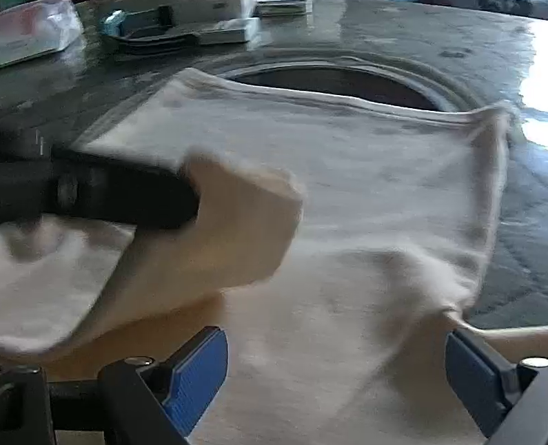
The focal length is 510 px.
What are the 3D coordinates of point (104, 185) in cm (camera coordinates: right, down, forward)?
(-5.6, -1.2, 16.1)

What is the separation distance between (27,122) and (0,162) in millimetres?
334

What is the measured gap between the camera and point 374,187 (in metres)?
0.296

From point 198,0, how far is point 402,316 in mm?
464

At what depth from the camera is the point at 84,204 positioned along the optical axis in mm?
161

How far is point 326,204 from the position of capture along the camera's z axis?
0.945 ft

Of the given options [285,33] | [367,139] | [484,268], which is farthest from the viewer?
[285,33]

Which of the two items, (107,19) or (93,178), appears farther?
(107,19)

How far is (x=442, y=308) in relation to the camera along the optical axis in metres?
0.194

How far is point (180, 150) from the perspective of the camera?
35.7cm

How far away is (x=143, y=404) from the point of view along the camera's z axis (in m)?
0.083

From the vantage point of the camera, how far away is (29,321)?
23.5 centimetres

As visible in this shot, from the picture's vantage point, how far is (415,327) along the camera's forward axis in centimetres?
19.7

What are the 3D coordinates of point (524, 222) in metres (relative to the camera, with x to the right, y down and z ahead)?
(0.135, 0.000, 0.254)

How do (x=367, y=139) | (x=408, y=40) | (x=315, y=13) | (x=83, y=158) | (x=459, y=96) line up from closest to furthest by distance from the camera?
(x=83, y=158) → (x=367, y=139) → (x=459, y=96) → (x=408, y=40) → (x=315, y=13)

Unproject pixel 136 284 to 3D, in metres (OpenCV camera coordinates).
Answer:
(-0.052, 0.023, 0.186)

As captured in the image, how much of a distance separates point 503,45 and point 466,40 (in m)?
0.039

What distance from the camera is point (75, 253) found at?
0.897ft

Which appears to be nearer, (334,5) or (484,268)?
(484,268)

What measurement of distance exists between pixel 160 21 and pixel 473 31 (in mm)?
362

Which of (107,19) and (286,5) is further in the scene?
(286,5)

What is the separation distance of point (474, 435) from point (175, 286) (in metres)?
0.124

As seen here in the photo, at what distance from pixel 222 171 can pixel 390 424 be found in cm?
10.8
